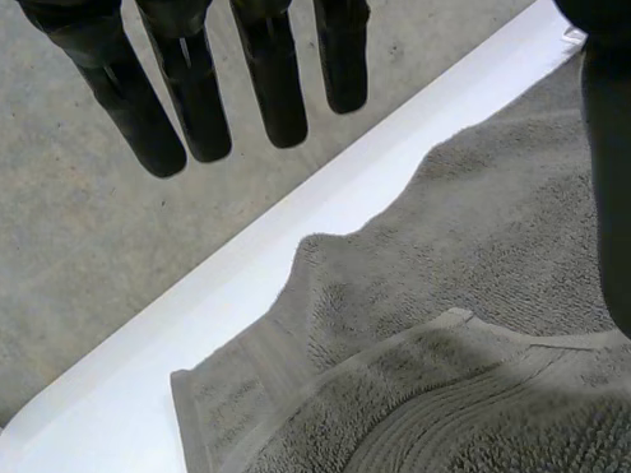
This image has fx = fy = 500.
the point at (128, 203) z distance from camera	27.5 in
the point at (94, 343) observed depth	27.9 in
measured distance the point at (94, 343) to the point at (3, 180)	9.5 in
